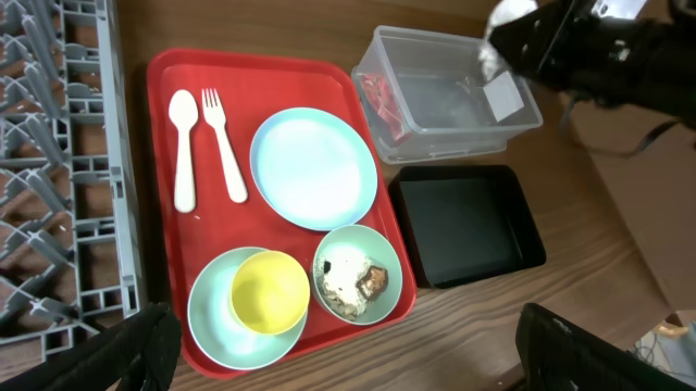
Relative to the plate @ (312, 162), the yellow cup in camera depth is closer.
To line up with the yellow cup, the gripper should sidestep left.
Vertical direction in the photo, the plate @ (312, 162) to the yellow cup: down.
